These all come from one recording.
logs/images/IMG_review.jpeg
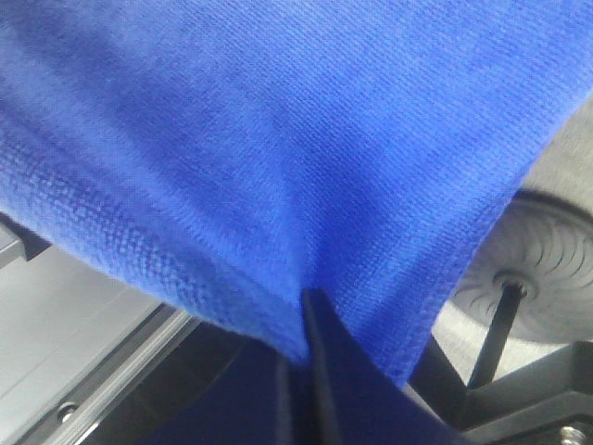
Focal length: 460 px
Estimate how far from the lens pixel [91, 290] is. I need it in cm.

35.9 centimeters

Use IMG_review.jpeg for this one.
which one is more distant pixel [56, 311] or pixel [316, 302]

Pixel [56, 311]

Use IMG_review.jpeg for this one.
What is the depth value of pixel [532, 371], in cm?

21.5 centimeters

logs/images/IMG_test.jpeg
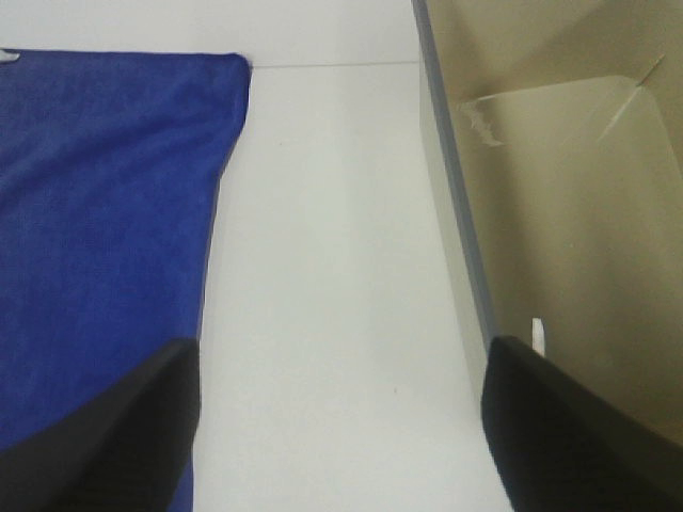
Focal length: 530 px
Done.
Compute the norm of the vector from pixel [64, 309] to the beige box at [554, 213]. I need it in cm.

45.6 centimeters

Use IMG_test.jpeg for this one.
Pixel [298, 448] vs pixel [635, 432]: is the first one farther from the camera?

Yes

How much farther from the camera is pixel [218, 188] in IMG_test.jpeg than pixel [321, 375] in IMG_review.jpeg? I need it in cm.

44.7 centimeters

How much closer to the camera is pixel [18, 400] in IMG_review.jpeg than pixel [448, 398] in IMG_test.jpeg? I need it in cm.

14.0 centimeters

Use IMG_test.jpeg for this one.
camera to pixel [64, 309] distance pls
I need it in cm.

49.7 centimeters

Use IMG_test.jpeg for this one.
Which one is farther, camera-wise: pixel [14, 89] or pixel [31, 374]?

Pixel [14, 89]

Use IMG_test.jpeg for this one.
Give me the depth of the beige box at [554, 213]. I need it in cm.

48.3 centimeters

